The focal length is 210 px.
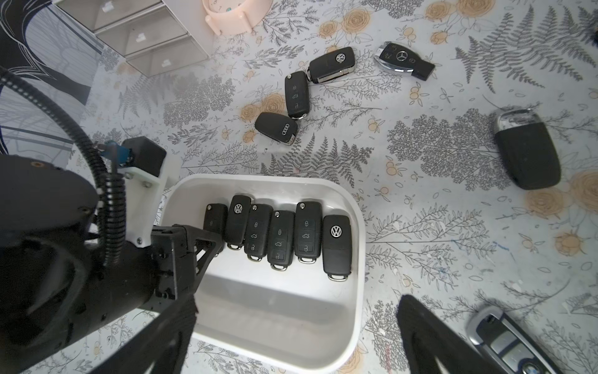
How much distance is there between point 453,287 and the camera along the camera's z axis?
0.22 m

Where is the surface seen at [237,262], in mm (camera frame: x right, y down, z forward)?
(-81, 98, 291)

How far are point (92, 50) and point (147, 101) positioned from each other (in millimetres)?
294

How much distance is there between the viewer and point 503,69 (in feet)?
0.80

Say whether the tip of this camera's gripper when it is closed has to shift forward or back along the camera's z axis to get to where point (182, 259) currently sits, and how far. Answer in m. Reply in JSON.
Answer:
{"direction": "forward", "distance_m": 0.094}

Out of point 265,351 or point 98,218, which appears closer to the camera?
point 98,218

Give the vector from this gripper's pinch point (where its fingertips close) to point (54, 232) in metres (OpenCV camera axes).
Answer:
(-0.116, -0.031, 0.004)

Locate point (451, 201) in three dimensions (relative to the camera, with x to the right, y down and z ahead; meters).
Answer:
(0.173, 0.014, 0.232)

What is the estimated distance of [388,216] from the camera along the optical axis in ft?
0.81

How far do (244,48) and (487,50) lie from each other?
352 mm

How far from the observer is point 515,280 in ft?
0.67

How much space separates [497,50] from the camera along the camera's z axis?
0.25 metres

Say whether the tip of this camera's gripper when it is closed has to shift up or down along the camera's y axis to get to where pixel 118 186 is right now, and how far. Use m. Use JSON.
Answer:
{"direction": "up", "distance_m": 0.051}

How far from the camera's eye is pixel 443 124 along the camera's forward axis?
0.25 m

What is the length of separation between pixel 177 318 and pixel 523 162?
1.012 feet

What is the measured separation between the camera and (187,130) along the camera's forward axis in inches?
14.68

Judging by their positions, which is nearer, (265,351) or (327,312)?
(265,351)

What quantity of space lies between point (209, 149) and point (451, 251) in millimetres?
356

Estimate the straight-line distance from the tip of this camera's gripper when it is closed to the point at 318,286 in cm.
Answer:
17.1

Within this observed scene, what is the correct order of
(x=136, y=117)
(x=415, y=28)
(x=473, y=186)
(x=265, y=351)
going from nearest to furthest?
(x=265, y=351)
(x=473, y=186)
(x=415, y=28)
(x=136, y=117)

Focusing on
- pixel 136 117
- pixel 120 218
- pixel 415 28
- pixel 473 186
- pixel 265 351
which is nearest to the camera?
pixel 120 218

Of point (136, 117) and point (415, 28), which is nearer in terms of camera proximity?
point (415, 28)

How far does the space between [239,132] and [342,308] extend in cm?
27.4

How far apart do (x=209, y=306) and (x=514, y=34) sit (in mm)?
489

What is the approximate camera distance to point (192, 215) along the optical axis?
1.007ft

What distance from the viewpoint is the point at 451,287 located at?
0.710 feet

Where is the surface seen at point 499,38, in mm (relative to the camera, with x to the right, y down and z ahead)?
(245, -167, 251)
